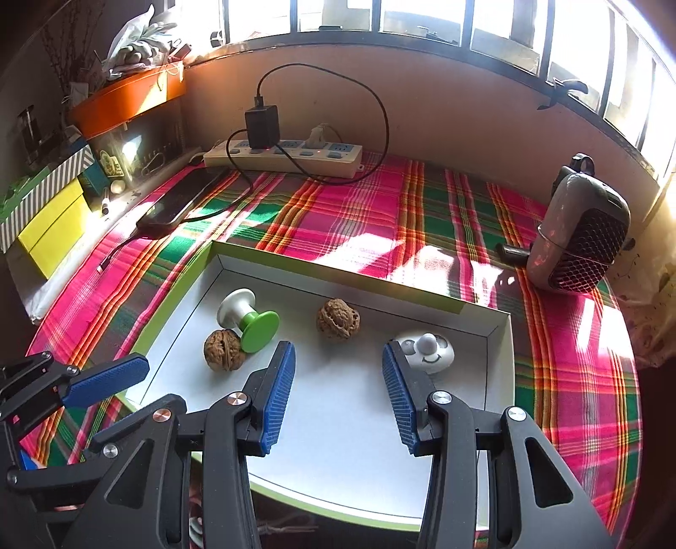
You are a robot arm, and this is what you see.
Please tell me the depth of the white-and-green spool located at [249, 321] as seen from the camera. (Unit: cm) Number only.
16.0
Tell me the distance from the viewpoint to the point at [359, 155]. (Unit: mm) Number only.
342
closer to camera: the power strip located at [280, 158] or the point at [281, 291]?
point at [281, 291]
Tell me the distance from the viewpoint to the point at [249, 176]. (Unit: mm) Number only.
345
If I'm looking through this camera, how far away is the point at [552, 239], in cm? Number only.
17.7
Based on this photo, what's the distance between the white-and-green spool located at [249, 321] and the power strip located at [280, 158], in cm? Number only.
26.9
